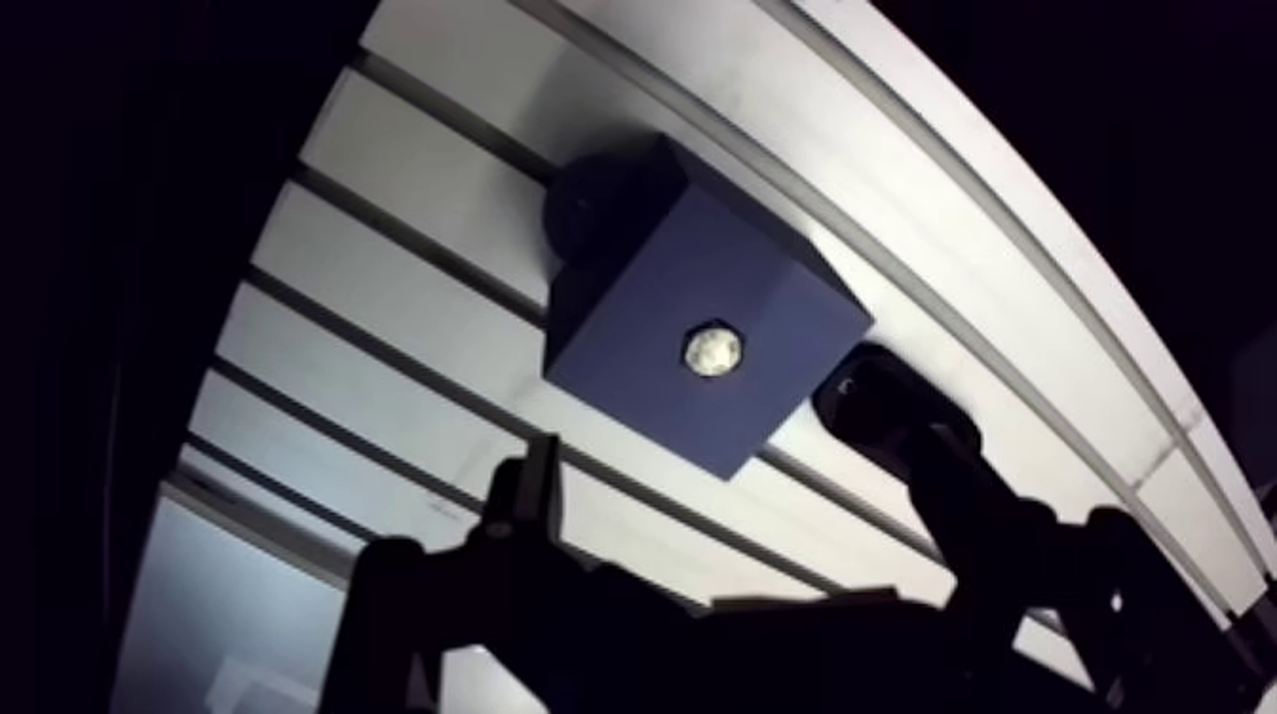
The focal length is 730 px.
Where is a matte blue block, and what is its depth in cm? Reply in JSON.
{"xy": [685, 261], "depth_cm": 20.4}
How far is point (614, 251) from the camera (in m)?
0.22
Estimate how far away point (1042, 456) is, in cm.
34.0
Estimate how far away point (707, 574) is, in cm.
36.6
